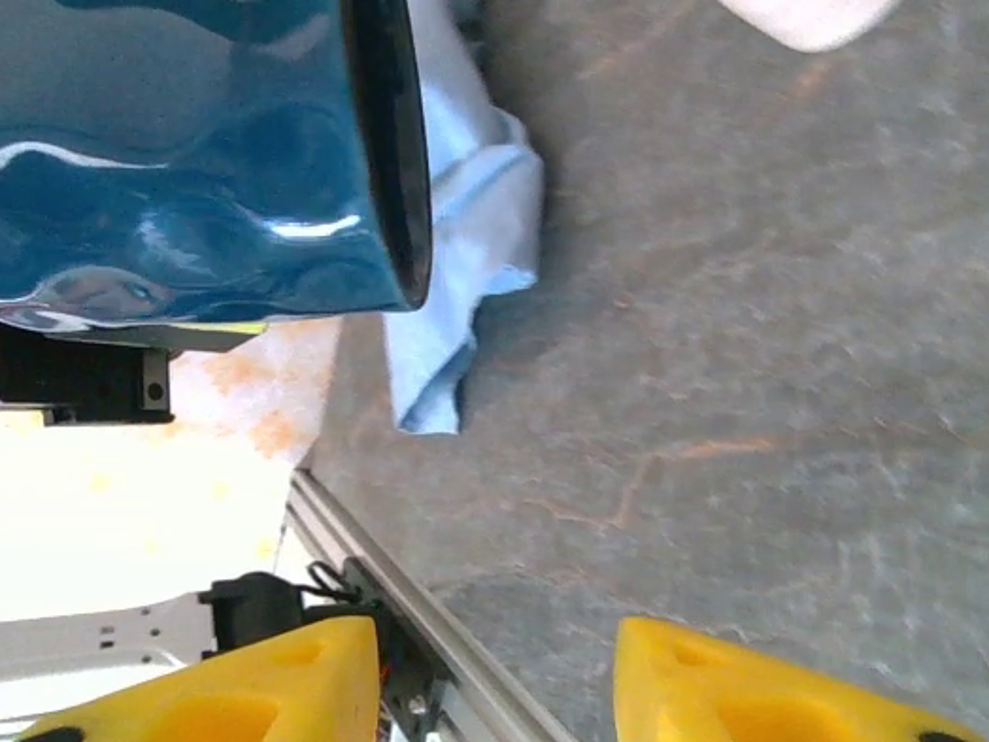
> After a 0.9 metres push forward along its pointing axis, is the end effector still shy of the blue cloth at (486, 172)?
No.
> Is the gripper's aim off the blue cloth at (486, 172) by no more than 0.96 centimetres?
No.
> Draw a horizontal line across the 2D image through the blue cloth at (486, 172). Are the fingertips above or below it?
Below.
